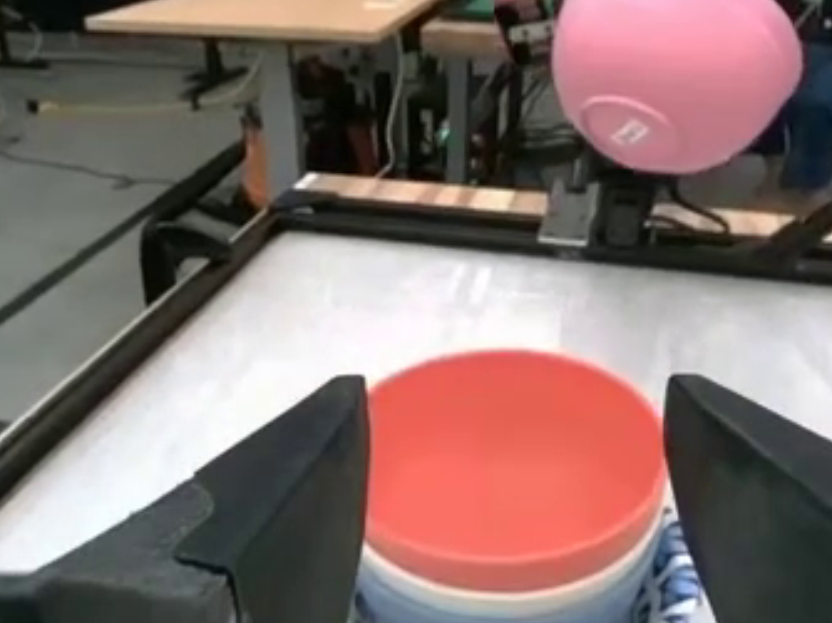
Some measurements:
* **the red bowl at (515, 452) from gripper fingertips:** 31.3 cm
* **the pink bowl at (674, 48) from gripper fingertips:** 33.4 cm
